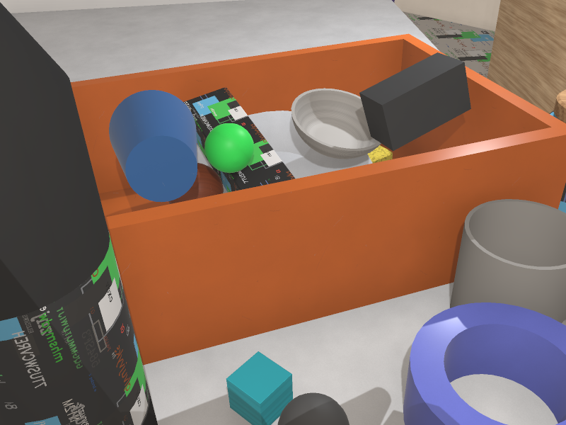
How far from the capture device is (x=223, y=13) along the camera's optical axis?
1160 mm

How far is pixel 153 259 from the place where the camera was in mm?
362

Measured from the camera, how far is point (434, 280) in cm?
46.0

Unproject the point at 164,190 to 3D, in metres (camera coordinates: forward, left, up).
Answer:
(0.419, 0.087, 0.016)

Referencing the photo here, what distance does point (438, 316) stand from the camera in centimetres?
37.1

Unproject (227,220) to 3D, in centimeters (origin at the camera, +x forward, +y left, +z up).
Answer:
(36.5, 3.5, -0.5)

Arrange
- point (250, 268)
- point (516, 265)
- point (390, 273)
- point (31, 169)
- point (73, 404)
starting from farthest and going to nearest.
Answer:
point (390, 273) > point (250, 268) > point (516, 265) > point (73, 404) > point (31, 169)

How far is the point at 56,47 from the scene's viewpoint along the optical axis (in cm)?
101.8

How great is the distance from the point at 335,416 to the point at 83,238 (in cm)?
17.4

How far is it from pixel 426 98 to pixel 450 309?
18.4 cm

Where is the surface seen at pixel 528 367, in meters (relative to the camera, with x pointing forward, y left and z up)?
(0.373, -0.160, -0.101)

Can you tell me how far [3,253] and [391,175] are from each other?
0.252m

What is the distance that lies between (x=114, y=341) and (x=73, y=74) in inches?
28.56

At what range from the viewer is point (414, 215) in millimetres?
415

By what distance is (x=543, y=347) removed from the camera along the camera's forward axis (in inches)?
14.04

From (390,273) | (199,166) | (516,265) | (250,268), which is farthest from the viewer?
(199,166)

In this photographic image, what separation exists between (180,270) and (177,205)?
45mm

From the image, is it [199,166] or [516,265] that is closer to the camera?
[516,265]

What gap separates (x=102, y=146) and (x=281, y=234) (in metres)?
0.271

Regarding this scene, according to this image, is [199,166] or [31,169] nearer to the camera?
[31,169]

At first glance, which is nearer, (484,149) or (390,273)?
(484,149)

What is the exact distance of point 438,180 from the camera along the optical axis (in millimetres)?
404

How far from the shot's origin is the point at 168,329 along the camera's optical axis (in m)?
0.397
